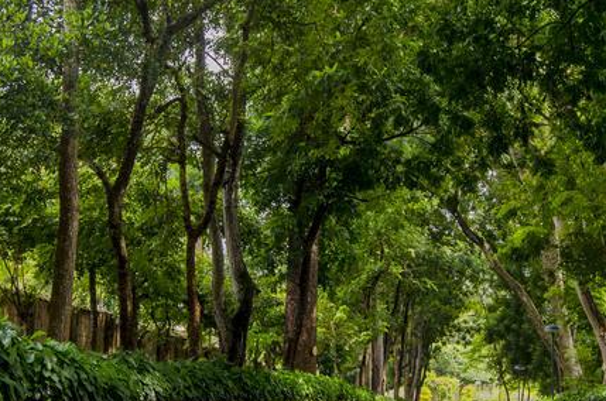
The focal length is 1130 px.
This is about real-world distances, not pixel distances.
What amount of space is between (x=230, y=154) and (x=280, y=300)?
1766 cm

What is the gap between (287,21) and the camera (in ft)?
55.0

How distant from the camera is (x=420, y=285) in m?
39.5

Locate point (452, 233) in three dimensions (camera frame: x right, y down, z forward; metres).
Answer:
(4.38, 0.95, 33.23)

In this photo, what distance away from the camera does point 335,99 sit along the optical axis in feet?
62.3

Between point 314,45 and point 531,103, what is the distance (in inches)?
147

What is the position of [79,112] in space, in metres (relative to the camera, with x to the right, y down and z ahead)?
(-2.82, -1.12, 14.19)

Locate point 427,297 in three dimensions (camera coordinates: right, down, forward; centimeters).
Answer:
(478, 369, 4381)

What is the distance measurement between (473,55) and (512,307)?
28.9 meters

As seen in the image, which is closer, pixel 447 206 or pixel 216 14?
pixel 216 14

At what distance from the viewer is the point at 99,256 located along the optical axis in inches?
956

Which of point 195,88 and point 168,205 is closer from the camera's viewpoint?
point 195,88

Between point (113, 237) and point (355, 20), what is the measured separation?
4739 mm

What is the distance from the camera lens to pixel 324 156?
66.6 feet

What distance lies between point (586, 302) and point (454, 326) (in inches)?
1292

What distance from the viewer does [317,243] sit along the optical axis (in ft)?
82.8

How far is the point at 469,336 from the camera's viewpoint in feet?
220

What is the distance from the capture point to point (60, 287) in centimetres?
1408

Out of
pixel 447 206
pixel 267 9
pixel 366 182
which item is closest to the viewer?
pixel 267 9

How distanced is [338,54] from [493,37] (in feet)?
10.0

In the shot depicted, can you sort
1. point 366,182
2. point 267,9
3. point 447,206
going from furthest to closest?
point 447,206
point 366,182
point 267,9

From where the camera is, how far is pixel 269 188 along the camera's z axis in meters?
22.7
